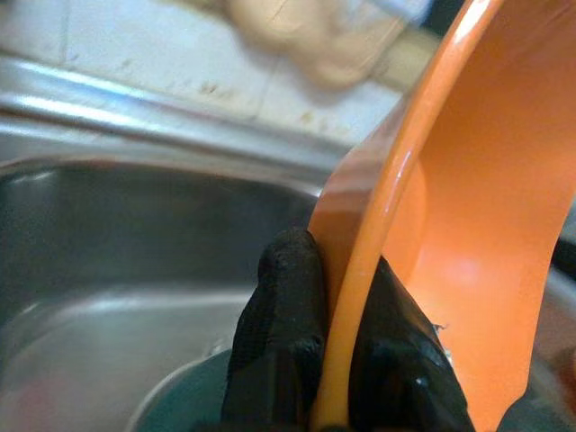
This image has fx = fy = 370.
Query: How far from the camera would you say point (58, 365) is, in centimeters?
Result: 28 cm
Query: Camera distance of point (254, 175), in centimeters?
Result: 34 cm
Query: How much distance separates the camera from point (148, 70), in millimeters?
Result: 336 mm
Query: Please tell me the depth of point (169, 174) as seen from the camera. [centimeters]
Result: 31 cm
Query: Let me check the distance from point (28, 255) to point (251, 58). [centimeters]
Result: 26 cm
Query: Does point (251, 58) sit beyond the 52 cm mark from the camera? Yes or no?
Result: no
